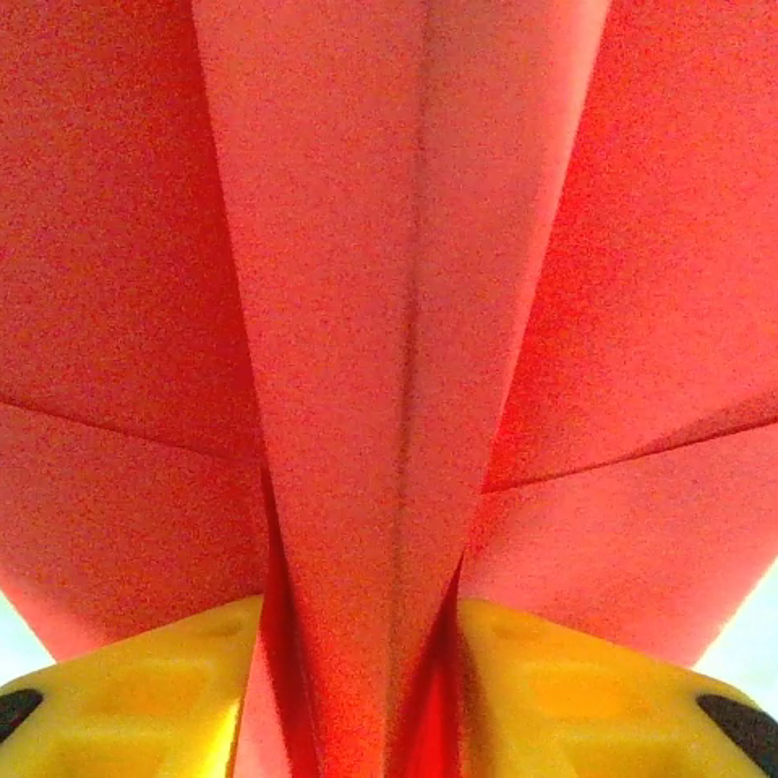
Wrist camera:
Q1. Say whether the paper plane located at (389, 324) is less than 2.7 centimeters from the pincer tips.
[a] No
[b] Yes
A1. a

